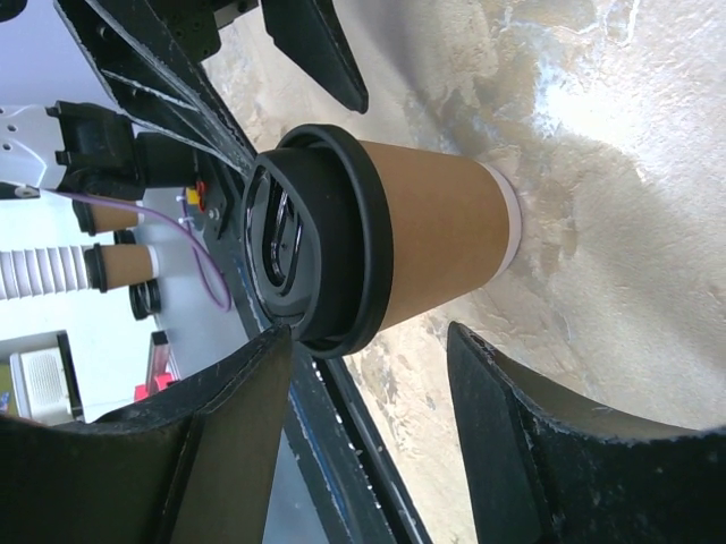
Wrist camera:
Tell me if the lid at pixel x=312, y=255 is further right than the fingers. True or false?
False

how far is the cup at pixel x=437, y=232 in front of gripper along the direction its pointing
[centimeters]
3.3 centimeters

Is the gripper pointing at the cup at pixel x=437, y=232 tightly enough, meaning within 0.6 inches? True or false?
False

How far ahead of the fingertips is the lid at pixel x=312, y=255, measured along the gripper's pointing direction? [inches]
0.6 inches

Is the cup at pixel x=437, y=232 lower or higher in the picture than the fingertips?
Higher

